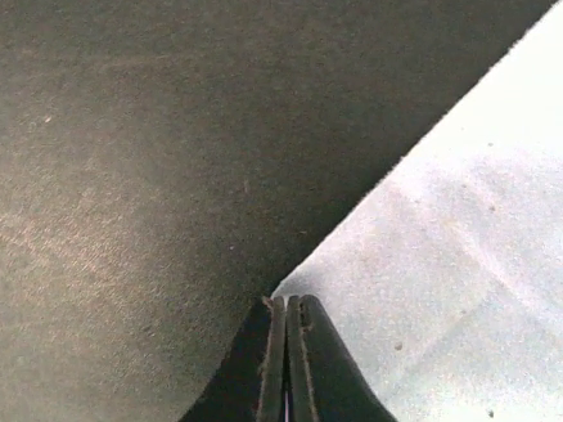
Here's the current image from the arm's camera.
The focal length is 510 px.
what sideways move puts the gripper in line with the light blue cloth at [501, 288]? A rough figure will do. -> 4 centimeters right.
